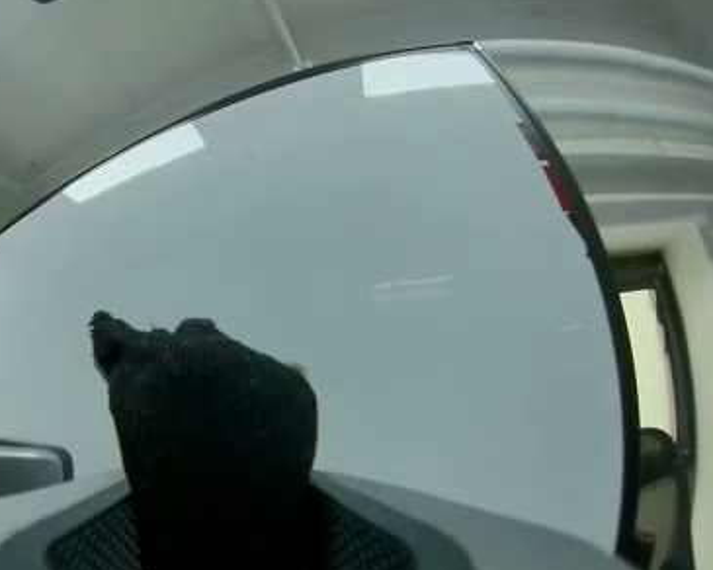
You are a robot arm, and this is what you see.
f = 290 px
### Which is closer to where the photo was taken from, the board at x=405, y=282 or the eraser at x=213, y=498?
the eraser

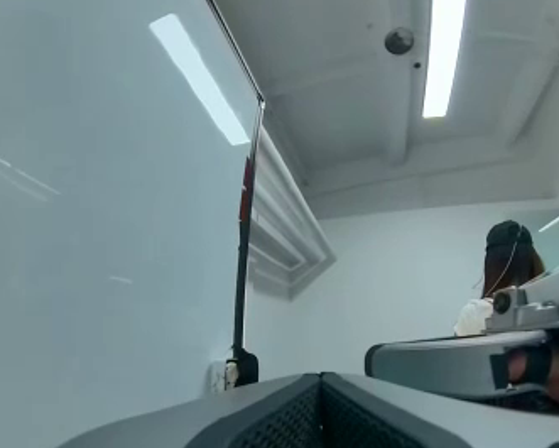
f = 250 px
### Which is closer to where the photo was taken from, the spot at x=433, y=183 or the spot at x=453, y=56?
the spot at x=453, y=56

